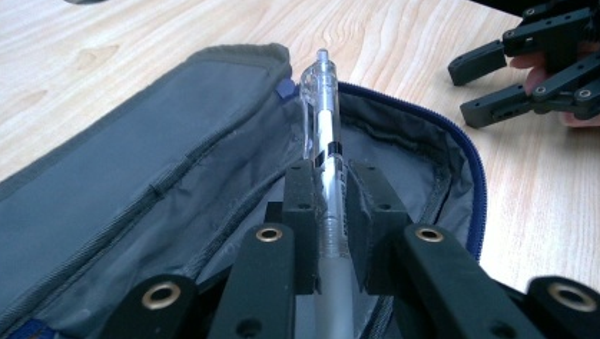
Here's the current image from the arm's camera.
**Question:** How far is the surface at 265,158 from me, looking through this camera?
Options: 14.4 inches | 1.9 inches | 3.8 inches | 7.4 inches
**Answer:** 7.4 inches

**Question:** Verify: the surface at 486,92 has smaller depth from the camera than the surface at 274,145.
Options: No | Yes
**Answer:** No

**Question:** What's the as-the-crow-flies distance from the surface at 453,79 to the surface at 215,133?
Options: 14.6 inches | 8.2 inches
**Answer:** 8.2 inches

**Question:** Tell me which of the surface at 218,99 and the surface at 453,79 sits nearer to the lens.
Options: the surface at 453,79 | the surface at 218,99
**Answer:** the surface at 218,99

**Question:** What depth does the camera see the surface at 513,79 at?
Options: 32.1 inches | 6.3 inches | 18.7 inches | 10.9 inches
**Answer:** 10.9 inches

